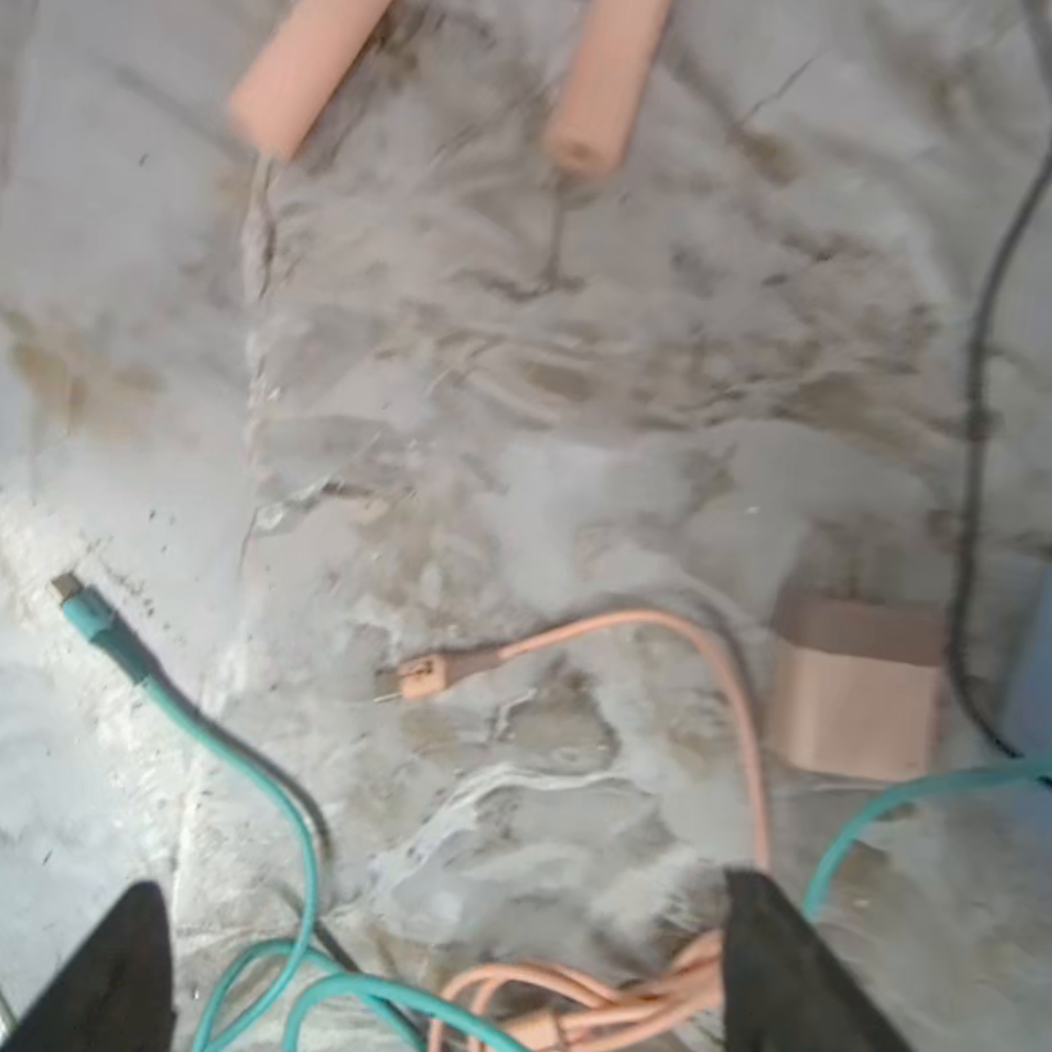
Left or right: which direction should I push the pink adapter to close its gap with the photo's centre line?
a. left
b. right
a. left
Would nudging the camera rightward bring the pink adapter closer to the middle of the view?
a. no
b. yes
b. yes
